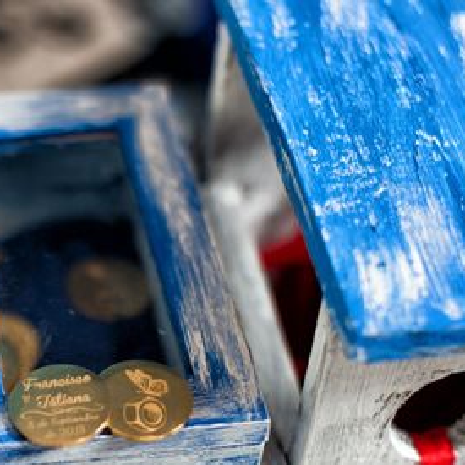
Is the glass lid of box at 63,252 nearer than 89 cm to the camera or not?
yes

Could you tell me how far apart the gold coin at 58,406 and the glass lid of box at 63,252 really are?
6.7 cm

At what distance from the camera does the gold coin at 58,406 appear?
47.6 cm

